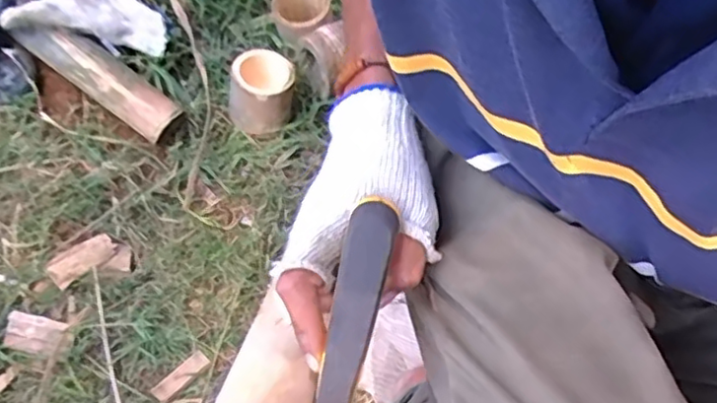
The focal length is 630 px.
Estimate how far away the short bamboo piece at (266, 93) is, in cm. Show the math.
Edge pixels: (262, 48), (262, 136)
Physical size ≈ 11.2 cm
Size in pixels = 136 − 48 = 88 px
Depth = focal length × physical size / size in pixels = 630 × 11.2 / 88 = 80.2 cm
